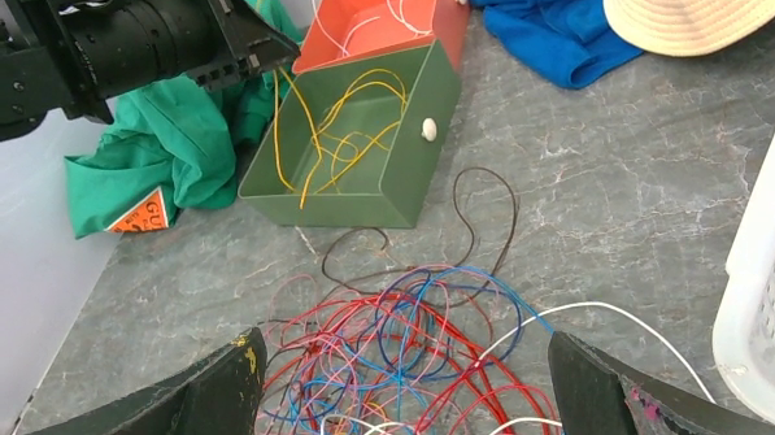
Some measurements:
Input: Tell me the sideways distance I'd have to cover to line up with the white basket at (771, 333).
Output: Roughly 0.179m to the right for the white basket.
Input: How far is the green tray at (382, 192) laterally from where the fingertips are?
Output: That's 0.022m to the left.
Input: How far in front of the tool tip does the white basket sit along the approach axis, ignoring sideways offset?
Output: It's 0.056m.
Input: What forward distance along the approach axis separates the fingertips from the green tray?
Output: Approximately 0.256m.
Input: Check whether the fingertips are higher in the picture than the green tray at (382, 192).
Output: No.
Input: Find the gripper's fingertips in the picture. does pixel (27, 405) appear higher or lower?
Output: In the picture, pixel (27, 405) appears lower than the gripper's fingertips.
